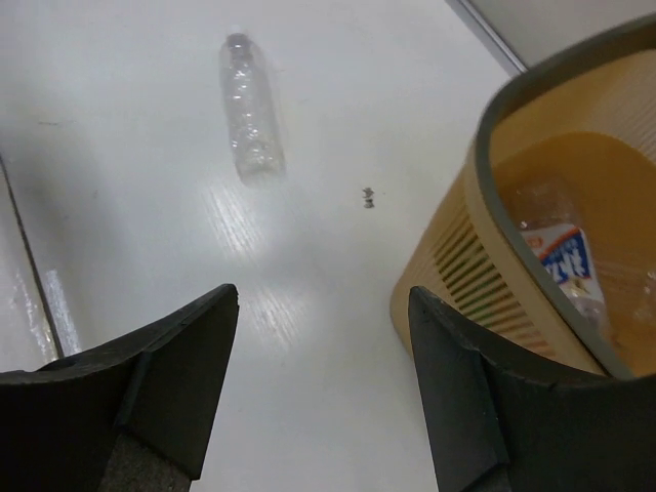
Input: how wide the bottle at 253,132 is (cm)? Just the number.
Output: 7
